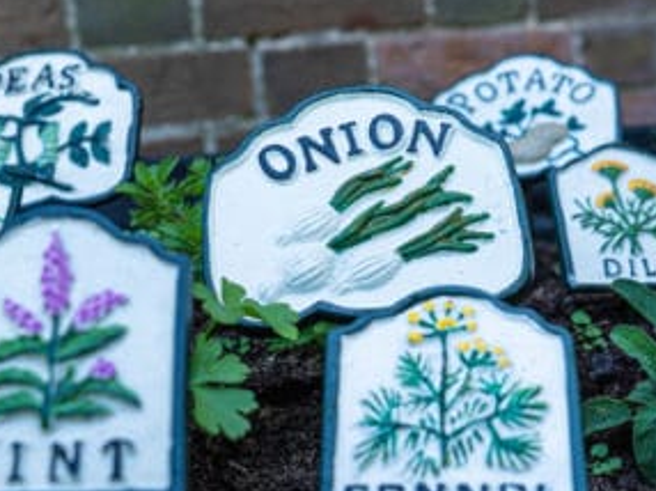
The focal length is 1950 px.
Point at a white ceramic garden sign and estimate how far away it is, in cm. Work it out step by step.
Position in the image: (365, 207)
Endpoints: (205, 212), (521, 200)
Size in the image = √((521 - 205)² + (212 - 200)²) = 316 px
Real size ≈ 15.5 cm
Distance = focal length × real size / size in the image = 1950 × 15.5 / 316 = 95.6 cm
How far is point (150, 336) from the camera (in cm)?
82.3
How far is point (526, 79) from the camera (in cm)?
120.2
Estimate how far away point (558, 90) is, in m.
1.20
